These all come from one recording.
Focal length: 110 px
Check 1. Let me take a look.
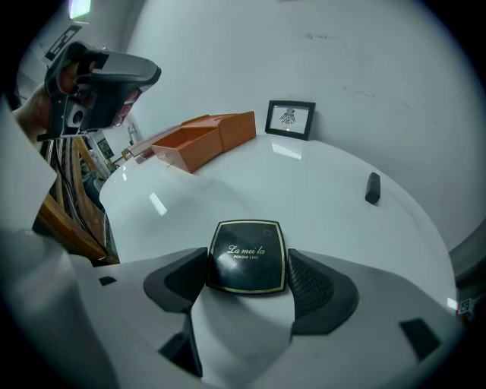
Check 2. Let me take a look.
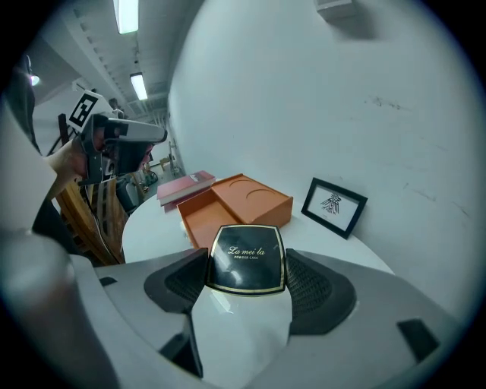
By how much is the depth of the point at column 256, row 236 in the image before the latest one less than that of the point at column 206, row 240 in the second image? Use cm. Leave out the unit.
18.7

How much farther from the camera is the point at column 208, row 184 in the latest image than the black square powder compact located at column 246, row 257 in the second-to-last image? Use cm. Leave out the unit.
40.4

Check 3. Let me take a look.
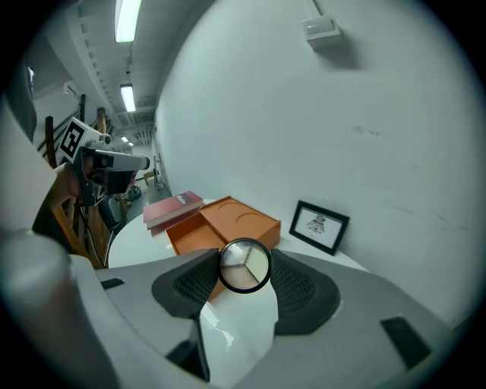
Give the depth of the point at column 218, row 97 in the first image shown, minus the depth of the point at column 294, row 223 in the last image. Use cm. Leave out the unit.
9.0

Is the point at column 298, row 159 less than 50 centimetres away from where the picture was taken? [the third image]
yep

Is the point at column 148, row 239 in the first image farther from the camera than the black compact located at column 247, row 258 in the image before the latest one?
yep

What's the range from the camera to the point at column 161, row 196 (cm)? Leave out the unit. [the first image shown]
19.4

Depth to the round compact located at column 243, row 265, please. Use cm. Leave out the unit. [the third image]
10.1

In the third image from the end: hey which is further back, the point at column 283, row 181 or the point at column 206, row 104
point at column 206, row 104

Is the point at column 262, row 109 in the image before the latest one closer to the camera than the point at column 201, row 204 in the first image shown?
nope

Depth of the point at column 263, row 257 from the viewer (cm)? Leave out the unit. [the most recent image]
10.5

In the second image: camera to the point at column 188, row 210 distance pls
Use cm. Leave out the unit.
37.7

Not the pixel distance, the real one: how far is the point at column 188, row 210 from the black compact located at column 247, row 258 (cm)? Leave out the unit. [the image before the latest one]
35.1

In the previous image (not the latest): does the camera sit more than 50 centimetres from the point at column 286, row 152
nope

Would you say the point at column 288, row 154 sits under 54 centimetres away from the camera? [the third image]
yep

